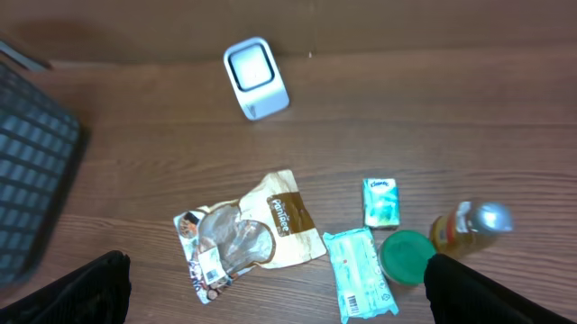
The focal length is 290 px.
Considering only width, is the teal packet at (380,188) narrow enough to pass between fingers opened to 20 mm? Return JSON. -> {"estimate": false}
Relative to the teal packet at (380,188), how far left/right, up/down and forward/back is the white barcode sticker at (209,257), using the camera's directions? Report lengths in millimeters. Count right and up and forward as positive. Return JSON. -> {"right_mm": -270, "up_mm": -113, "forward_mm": 14}
